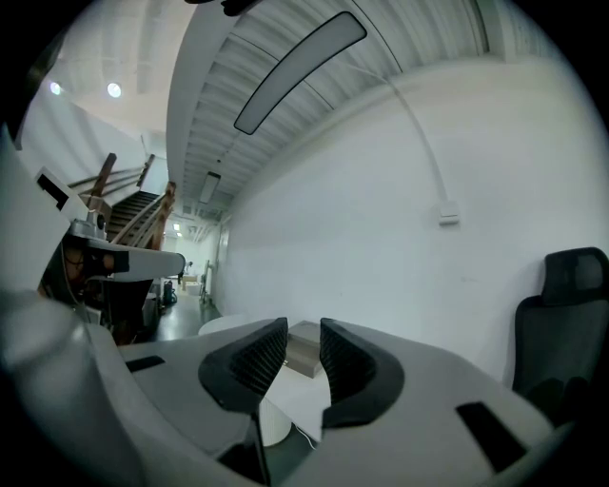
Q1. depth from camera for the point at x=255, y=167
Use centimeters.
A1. Somewhere near 208.7 cm.

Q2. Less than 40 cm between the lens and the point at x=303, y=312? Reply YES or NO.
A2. NO

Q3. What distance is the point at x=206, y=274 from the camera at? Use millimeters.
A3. That's 3232 mm.

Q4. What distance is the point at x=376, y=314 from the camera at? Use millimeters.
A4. Somewhere near 594 mm.

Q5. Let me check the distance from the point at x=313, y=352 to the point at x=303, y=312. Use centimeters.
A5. About 42.5 cm, straight-line.

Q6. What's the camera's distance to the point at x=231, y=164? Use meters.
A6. The point at x=231, y=164 sits about 1.942 m away.

